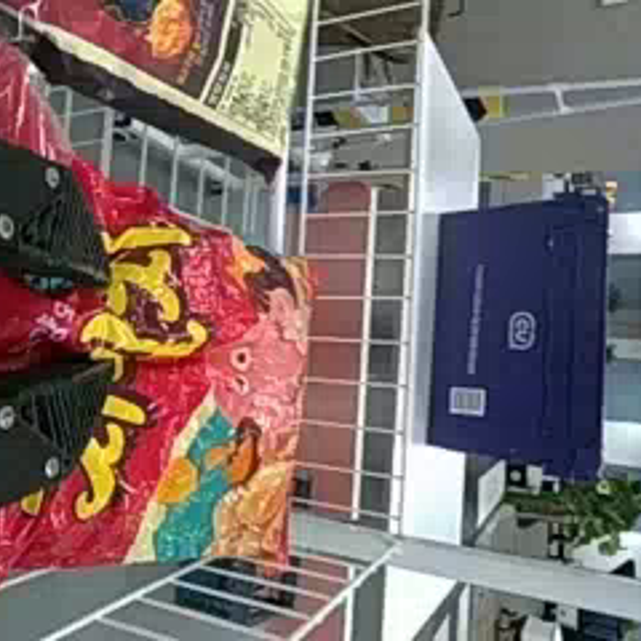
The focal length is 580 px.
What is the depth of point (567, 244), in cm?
110.1
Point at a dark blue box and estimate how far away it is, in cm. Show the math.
Pixel: (522, 252)
Edge pixels: (514, 461), (523, 208)
Size in the image = √((523 − 514)² + (461 − 208)²) = 253 px
Real size ≈ 49.6 cm
Depth = focal length × real size / size in the image = 580 × 49.6 / 253 = 113.7 cm
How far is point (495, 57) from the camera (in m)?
2.041
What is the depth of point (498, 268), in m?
1.169
